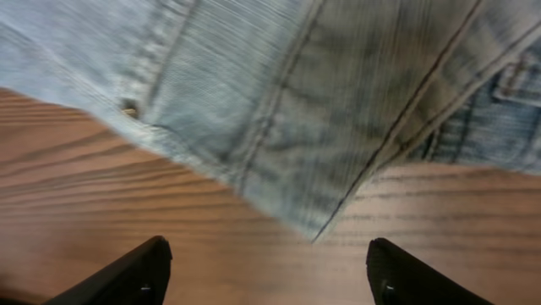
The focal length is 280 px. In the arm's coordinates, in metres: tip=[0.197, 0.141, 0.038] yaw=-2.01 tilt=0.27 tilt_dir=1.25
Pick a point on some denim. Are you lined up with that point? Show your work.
Denim: at (288, 93)
Where the gripper would land: (294, 180)
Offset right in the image ≈ -0.005 m
Offset up in the image ≈ 0.043 m
Image right, in the arm's axes = (cos(yaw), sin(yaw)) = (cos(-2.01), sin(-2.01)) = (-0.425, -0.905)
Image up, in the arm's axes = (-sin(yaw), cos(yaw)) = (0.905, -0.425)
Move = offset right × image right + offset up × image up = -0.005 × (-0.425, -0.905) + 0.043 × (0.905, -0.425) = (0.041, -0.014) m
Goal = tip + move = (0.197, 0.141) + (0.041, -0.014) = (0.238, 0.127) m
Distance to move = √(0.041² + (-0.014)²) = 0.043 m
Lined up (within 0.02 m)? 0.043 ≥ 0.02, so no
